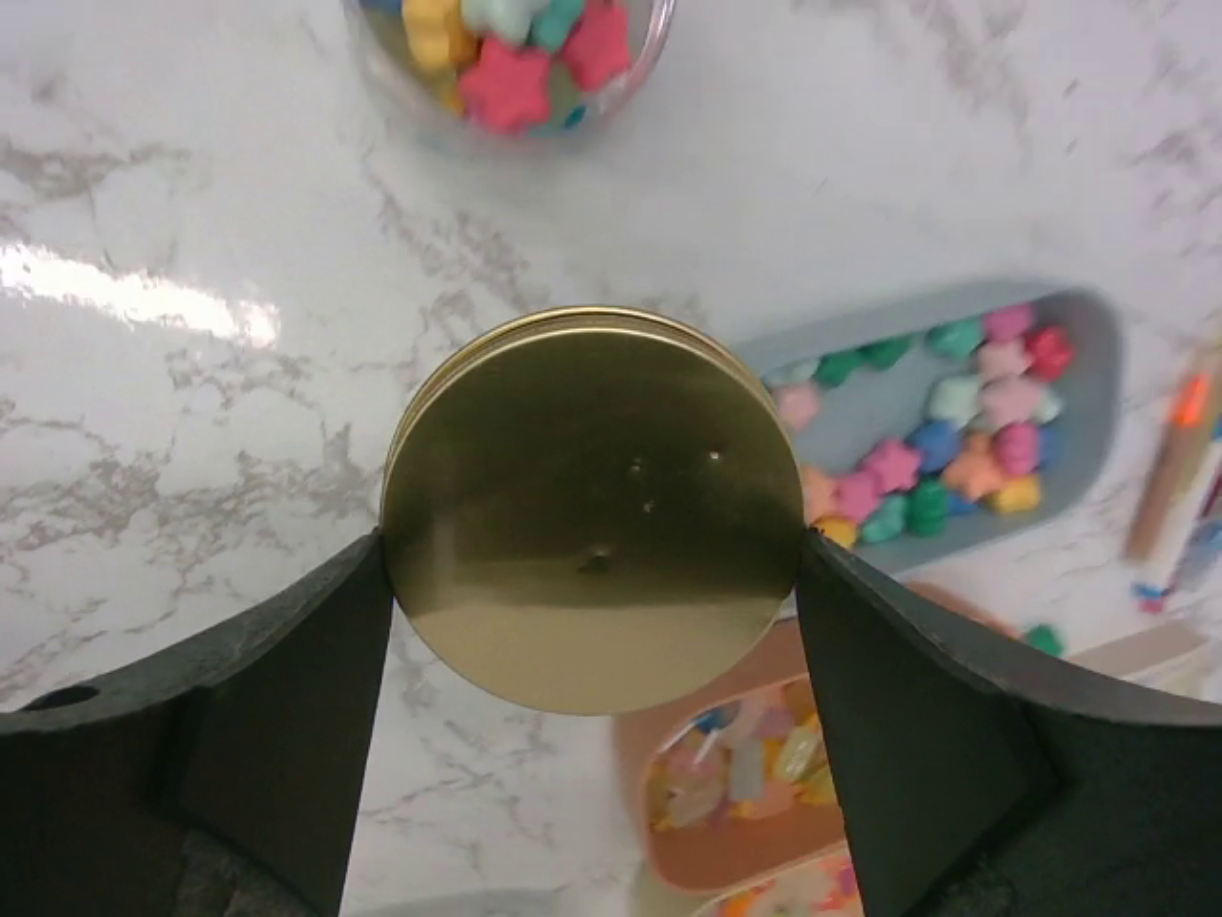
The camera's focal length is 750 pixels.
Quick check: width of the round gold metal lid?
7.9 cm wide.
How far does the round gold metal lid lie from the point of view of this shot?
Roughly 13.9 cm from the viewpoint.
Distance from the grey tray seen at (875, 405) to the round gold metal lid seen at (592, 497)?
21.2 cm
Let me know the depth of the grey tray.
Approximately 31.4 cm.
